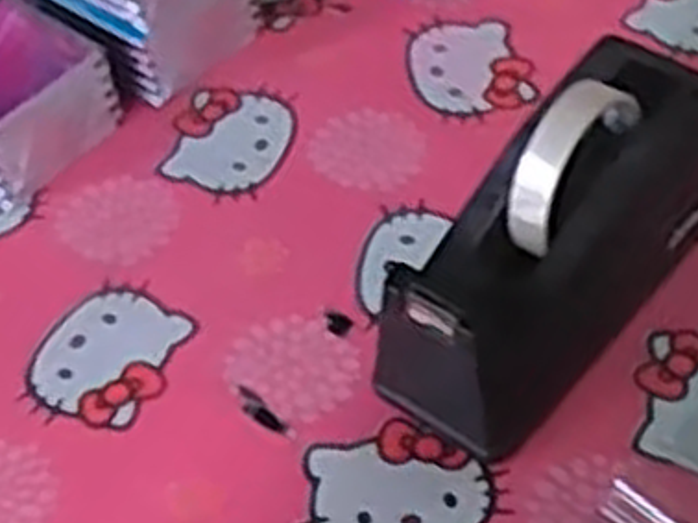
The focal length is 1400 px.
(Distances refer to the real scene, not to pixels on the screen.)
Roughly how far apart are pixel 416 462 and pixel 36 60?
329mm

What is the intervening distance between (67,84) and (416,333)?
0.969 ft

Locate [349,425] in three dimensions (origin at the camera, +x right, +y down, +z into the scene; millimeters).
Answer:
(1, 80, 679)

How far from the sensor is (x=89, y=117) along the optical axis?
0.817 m

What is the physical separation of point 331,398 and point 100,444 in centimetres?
11.4

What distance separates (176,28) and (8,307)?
19.2cm

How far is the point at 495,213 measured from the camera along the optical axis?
2.127 ft

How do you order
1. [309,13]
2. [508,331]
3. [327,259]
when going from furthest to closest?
1. [309,13]
2. [327,259]
3. [508,331]

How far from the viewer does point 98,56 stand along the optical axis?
81.1cm

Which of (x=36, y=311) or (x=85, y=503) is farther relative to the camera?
(x=36, y=311)

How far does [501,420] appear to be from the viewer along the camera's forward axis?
0.639 m

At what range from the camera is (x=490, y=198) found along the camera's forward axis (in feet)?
2.135

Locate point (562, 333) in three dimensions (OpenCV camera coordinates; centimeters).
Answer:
(10.0, 3.4, 65.1)

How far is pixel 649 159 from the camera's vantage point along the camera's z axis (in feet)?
2.142

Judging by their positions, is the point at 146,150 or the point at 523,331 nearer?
the point at 523,331

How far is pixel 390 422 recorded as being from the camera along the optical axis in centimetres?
67.6

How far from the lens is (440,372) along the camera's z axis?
607mm

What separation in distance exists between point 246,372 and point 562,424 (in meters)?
0.160

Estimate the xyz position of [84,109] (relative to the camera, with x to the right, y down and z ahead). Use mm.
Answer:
(-152, -87, 812)

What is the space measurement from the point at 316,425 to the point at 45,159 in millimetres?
240

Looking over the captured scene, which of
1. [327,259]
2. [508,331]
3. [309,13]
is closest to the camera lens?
[508,331]

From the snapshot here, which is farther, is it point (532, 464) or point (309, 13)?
point (309, 13)

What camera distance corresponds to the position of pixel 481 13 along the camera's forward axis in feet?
2.855
